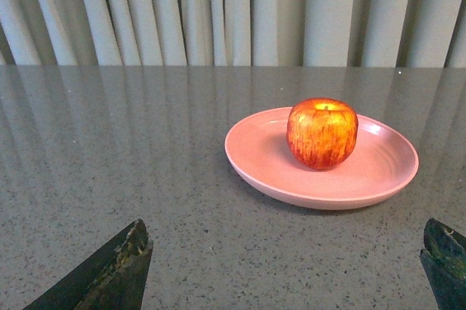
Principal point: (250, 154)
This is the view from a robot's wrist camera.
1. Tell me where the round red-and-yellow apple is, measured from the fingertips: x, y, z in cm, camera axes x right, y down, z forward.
(5.6, -4.8, 19.1)
